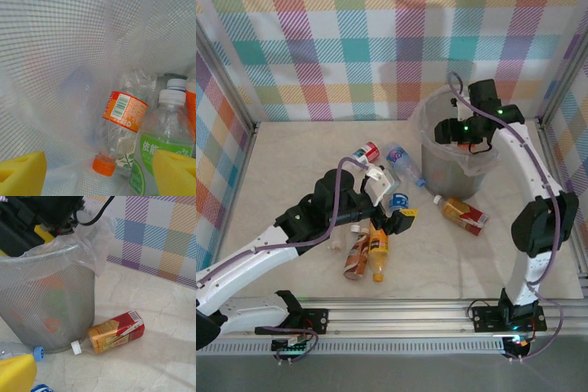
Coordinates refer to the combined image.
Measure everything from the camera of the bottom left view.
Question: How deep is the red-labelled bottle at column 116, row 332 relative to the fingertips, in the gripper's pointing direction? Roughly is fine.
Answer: 10 inches

